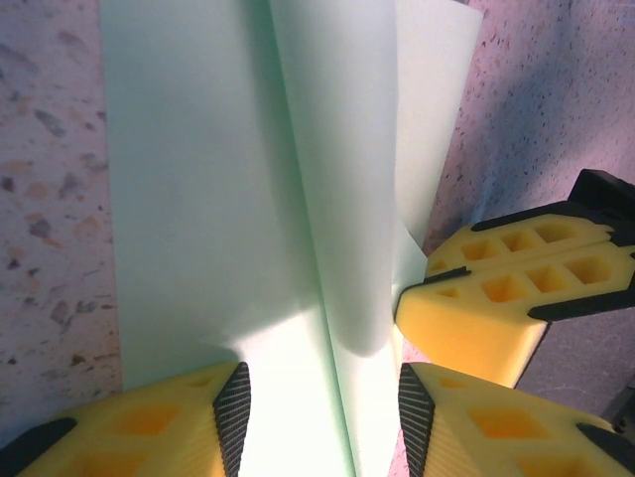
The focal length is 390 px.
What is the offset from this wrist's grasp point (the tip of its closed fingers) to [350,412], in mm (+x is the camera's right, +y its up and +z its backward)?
(10, -26, -39)

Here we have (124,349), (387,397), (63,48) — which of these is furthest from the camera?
(387,397)

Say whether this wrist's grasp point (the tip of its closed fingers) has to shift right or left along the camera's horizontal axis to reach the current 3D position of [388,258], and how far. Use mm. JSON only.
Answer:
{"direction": "right", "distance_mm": 17}

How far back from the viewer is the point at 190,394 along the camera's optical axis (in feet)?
0.234

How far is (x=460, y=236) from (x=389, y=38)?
7.9cm

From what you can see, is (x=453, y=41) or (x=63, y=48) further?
(x=453, y=41)

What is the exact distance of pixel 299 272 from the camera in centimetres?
9.5

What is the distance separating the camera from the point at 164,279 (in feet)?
0.232

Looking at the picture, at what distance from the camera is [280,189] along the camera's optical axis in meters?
0.082

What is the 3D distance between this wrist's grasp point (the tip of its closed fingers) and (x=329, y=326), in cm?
1.9

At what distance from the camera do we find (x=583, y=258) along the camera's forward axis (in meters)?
0.109

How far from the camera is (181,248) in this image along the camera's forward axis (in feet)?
0.232

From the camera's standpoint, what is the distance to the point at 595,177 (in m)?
0.145

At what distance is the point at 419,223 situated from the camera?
0.417 feet

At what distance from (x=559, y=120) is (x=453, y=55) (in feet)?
0.372

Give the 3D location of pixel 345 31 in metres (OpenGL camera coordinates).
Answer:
(0.005, 0.036, -0.067)

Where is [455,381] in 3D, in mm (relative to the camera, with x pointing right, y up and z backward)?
(28, -29, -77)

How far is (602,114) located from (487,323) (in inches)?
8.56

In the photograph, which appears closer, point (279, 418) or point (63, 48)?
point (63, 48)

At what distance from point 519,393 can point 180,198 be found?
71 mm

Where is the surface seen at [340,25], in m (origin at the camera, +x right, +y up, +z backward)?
(0.004, 0.037, -0.067)

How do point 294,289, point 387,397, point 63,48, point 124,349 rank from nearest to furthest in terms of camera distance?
point 63,48
point 124,349
point 294,289
point 387,397

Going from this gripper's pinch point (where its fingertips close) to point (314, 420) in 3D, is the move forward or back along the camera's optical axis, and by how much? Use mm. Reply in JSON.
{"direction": "forward", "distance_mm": 30}

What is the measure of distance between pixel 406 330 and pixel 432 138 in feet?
0.194

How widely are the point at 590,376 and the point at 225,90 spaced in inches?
4.52

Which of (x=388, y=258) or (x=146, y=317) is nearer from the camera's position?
(x=146, y=317)

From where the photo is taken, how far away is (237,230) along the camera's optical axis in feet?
0.257
